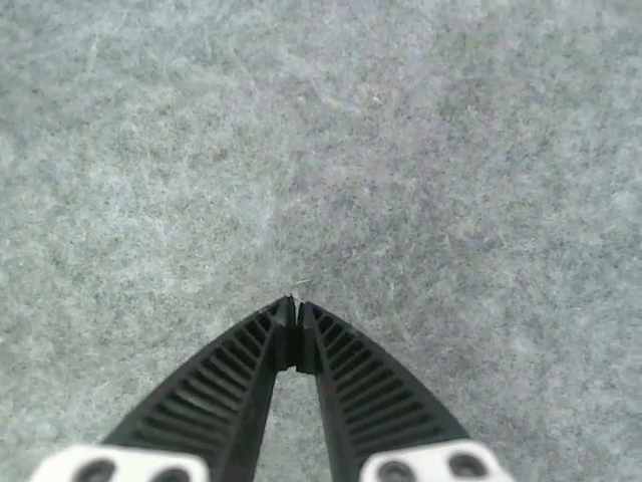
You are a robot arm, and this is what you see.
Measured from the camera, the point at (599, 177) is 0.169 m away.
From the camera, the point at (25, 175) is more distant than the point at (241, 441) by 0.088 m.
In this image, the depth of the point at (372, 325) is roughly 0.160 m.
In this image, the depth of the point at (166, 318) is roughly 0.162 m.
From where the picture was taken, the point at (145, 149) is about 0.174 m away.
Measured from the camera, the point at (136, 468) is 0.068 m away.
